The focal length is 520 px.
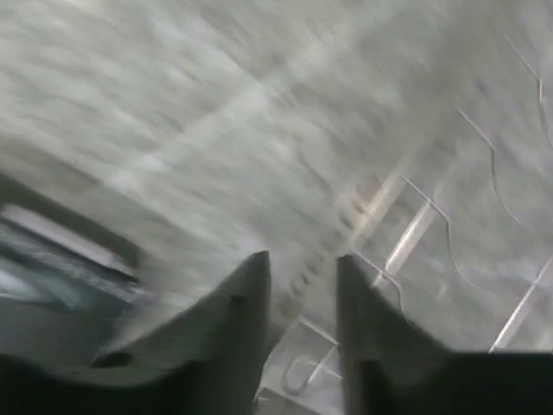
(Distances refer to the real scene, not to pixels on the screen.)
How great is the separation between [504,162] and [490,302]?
0.086m

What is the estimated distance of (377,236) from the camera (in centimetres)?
27.8

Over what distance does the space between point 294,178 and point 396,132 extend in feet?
0.198

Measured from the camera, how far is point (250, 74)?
0.243 m

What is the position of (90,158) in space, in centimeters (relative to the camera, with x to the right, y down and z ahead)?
(-8.2, -2.2, 23.5)

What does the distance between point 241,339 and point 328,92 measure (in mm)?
177

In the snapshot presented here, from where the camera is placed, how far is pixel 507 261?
30.4cm

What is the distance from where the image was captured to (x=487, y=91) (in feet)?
0.905

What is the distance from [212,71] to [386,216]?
0.385ft

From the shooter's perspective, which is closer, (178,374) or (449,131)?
(178,374)

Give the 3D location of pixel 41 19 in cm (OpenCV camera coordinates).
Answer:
(-9.6, -7.7, 21.8)

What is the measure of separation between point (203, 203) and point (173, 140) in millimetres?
33

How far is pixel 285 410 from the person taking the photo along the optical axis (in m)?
0.288

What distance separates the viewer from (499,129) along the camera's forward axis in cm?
28.3

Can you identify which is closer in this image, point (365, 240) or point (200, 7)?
point (200, 7)

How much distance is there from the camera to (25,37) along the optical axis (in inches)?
8.60

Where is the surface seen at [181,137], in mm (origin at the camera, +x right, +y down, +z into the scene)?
(-44, -32, 242)

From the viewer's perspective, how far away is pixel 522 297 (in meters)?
0.313

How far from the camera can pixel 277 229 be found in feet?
0.864

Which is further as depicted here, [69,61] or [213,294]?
[69,61]

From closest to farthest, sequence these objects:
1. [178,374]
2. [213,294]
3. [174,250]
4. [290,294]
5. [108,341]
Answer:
[178,374] < [213,294] < [108,341] < [174,250] < [290,294]

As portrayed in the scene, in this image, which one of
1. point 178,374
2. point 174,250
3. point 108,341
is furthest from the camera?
point 174,250

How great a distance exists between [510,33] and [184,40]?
0.174 metres
